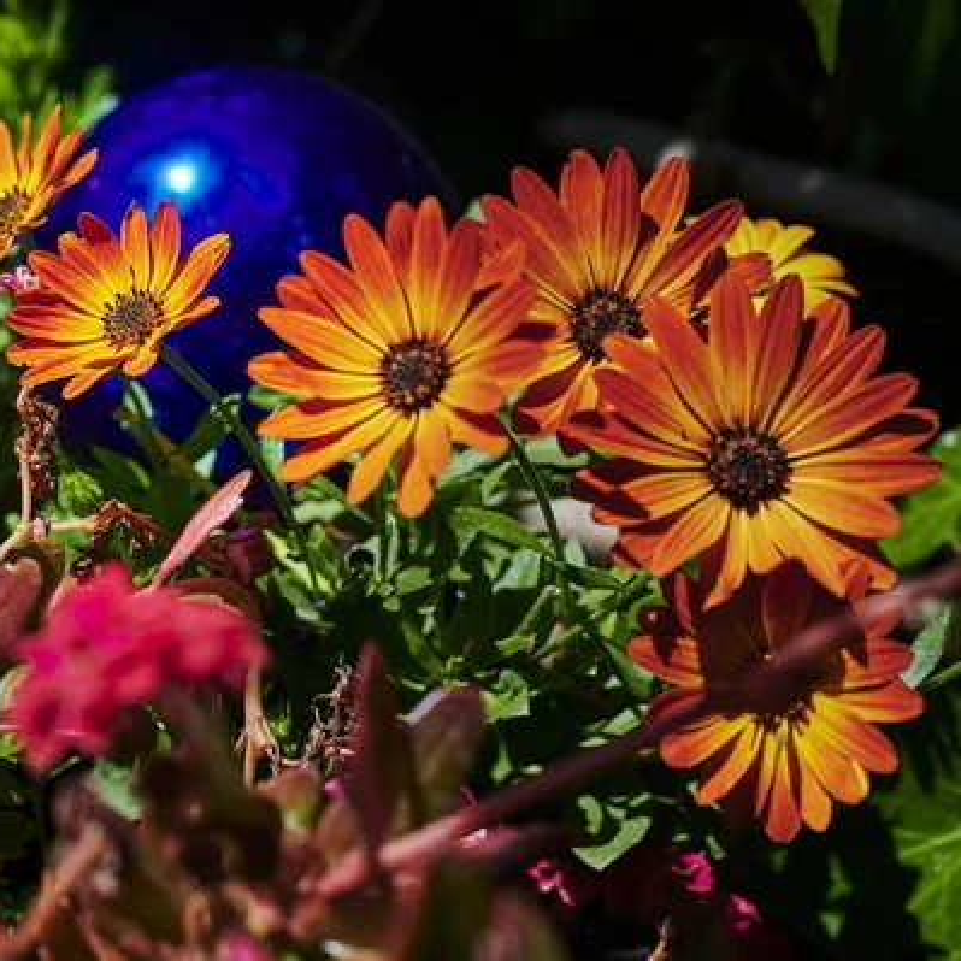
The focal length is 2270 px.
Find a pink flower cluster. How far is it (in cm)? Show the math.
Location: (121, 661)
Endpoints: (8, 711), (237, 612)
Size in the image = √((237 − 8)² + (711 − 612)²) = 249 px
Physical size ≈ 3.6 cm
Depth = focal length × physical size ÷ size in the image = 2270 × 3.6 ÷ 249 = 32.8 cm
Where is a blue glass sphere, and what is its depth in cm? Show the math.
Location: (249, 196)
Endpoints: (75, 451), (326, 80)
Size in the image = √((326 − 75)² + (451 − 80)²) = 448 px
Physical size ≈ 10.6 cm
Depth = focal length × physical size ÷ size in the image = 2270 × 10.6 ÷ 448 = 53.7 cm
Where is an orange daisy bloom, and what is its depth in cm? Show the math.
Location: (755, 439)
Endpoints: (572, 429), (923, 439)
Size in the image = √((923 − 572)² + (439 − 429)²) = 351 px
Physical size ≈ 6.0 cm
Depth = focal length × physical size ÷ size in the image = 2270 × 6.0 ÷ 351 = 38.8 cm
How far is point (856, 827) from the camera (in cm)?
51.4
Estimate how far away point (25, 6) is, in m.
0.72
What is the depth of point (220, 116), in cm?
54.8
